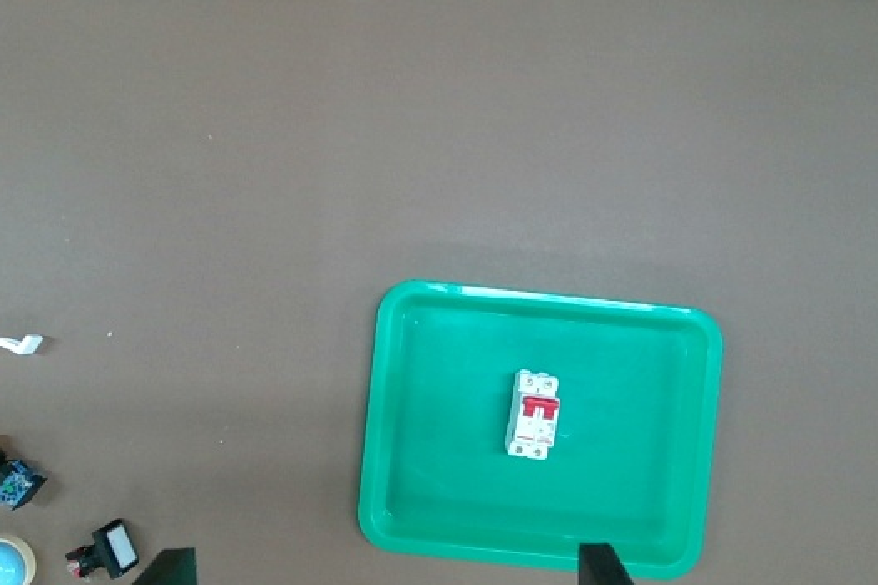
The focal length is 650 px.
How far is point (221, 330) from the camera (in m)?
0.66
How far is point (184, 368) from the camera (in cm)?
65.7
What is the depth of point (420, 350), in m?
0.65
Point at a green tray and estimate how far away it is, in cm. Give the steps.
Pixel: (621, 478)
Edges: (369, 412), (711, 447)
Size in pixels = sqrt((711 - 369)**2 + (447 - 412)**2) = 344 px
Real size ~ 33.1 cm
Depth = focal length * real size / size in pixels = 650 * 33.1 / 344 = 62.5 cm
